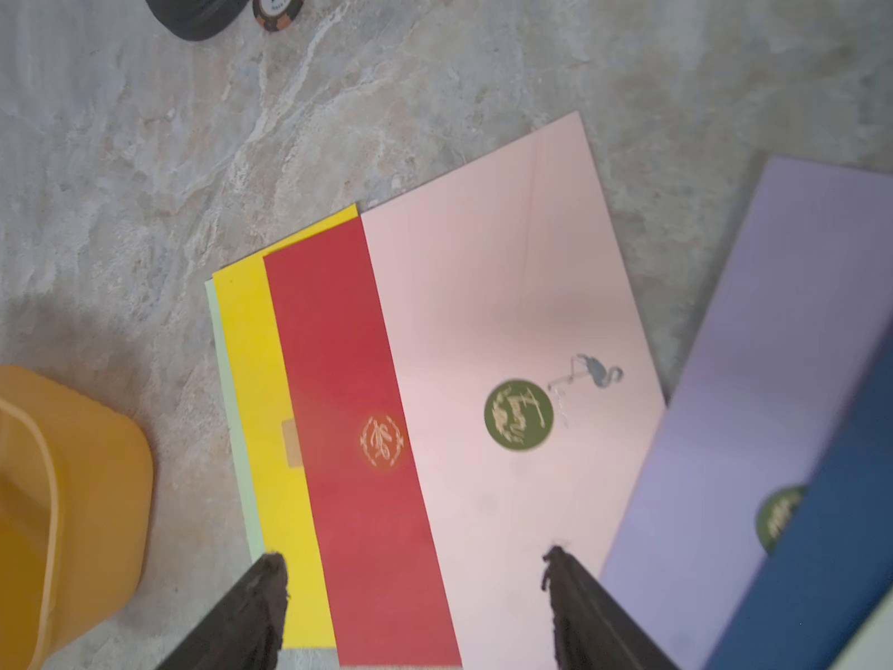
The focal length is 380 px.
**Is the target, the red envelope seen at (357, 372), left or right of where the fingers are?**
left

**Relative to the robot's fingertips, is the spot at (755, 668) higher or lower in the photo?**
lower

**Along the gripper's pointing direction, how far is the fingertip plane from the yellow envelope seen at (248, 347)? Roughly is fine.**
roughly 16 cm

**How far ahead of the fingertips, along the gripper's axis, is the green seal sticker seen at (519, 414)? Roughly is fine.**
roughly 8 cm

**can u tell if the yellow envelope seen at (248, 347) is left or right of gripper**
left

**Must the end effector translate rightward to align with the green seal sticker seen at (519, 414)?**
yep

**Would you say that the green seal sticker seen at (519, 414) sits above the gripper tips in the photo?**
yep

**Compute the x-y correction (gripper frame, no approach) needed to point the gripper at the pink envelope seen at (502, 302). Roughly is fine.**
right: 4 cm / up: 3 cm

